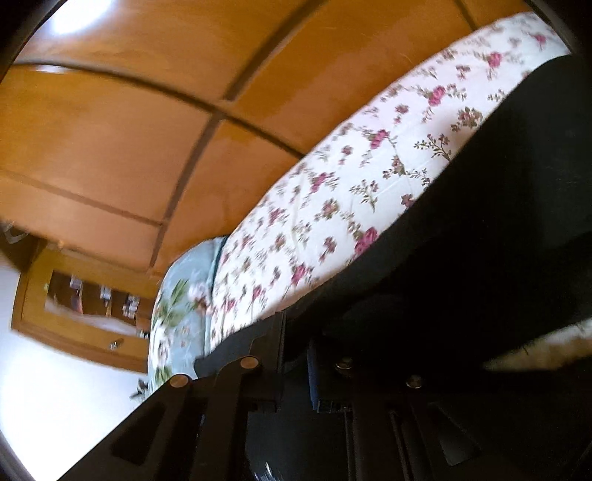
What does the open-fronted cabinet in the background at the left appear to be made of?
Light brown wood
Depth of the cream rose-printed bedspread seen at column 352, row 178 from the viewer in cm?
Maybe 24.2cm.
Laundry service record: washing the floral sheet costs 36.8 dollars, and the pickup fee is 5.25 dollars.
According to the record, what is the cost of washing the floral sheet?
36.8 dollars
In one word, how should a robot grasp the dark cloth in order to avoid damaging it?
Gently
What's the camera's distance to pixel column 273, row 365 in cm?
7.5cm from the camera.
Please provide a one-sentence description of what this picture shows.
A tilted view from above a dark gripper shows black fabric lying on a white sheet printed with pink flowers, beside an orange-brown panelled surface, with a pale floral pillow and a cabinet in the background.
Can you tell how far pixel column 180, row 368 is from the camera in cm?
Roughly 44.3cm.
